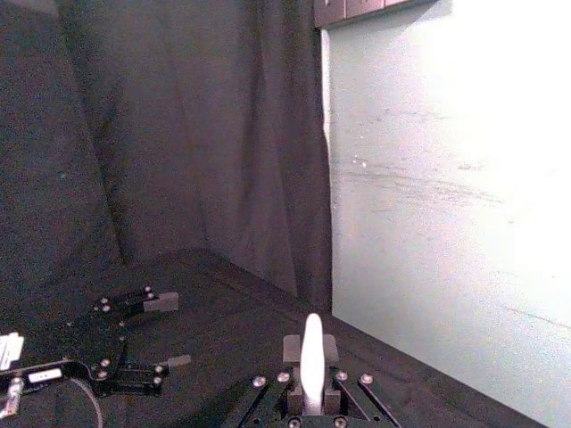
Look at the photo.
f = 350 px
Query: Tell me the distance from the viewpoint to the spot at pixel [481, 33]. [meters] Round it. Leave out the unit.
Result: 0.56
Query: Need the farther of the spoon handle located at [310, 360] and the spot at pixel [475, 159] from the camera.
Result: spot at pixel [475, 159]
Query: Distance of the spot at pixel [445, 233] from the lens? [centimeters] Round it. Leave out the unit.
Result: 68
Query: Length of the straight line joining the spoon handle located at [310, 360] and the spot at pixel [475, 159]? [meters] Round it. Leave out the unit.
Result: 0.59
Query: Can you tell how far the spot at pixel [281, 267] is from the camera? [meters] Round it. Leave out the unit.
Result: 0.91
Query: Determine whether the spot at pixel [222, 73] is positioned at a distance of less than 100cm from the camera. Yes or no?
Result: yes
